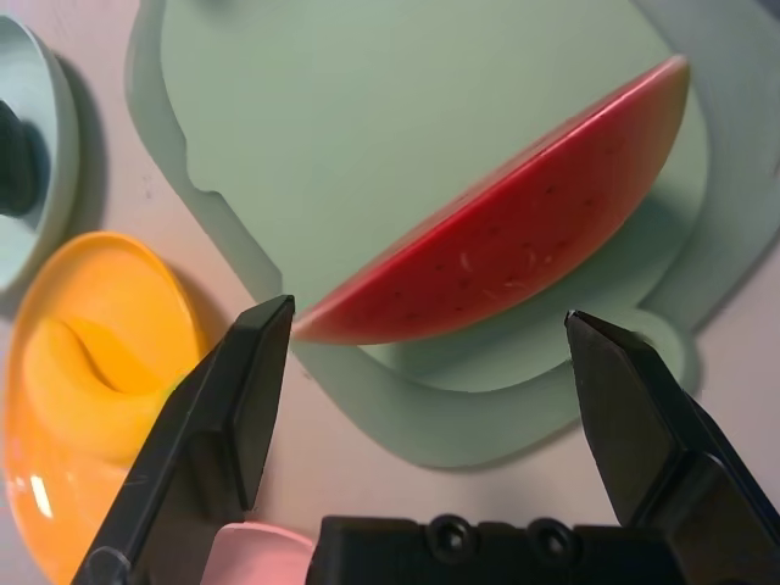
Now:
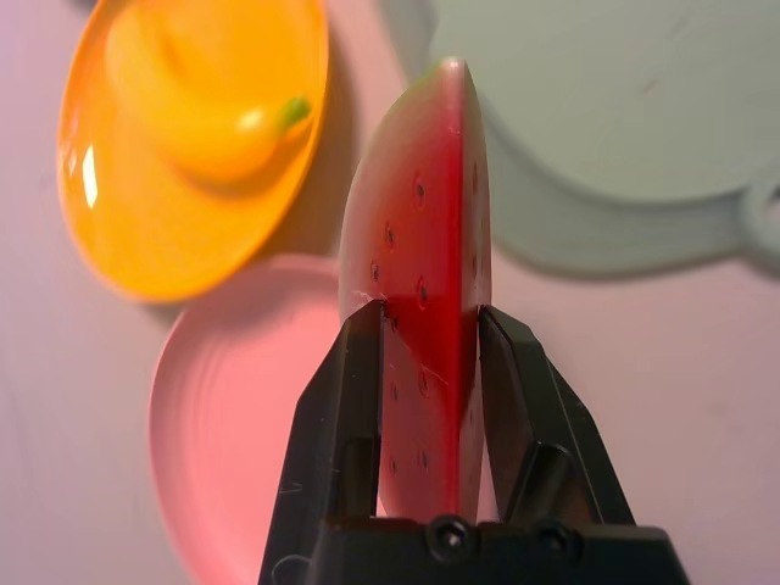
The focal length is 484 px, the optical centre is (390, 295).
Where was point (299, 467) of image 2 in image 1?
on the gripper
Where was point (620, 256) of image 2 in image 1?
[506, 439]
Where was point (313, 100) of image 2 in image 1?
hidden
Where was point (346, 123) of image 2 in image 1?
hidden
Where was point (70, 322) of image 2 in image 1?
out of view
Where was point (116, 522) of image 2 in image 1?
out of view
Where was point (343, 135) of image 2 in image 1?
hidden
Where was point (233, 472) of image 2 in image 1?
out of view
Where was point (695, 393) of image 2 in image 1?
hidden
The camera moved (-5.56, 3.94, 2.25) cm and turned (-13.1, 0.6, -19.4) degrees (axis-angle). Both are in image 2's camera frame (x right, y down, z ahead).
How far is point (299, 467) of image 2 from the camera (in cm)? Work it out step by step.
In image 1: it moves with the camera, so can't triangulate
Depth ≈ 7.7 cm
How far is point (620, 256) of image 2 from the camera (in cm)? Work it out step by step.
In image 1: (506, 439)
Lens distortion: small
With the camera's turn undone = (506, 439) rotated by (13.1, -0.6, 19.4) degrees = (462, 354)
Disparity in x = 462 - 620 = -158 px
Pixels from centre = 462 - 390 = 72 px
Depth = (focal length · move right - pixels from centre · move ahead) / disparity = (484 · (-5.56) - 72 · 2.25) / (-158) = (-2691.04 - 162) / (-158) = -2853.04 / (-158) = 18.1 cm
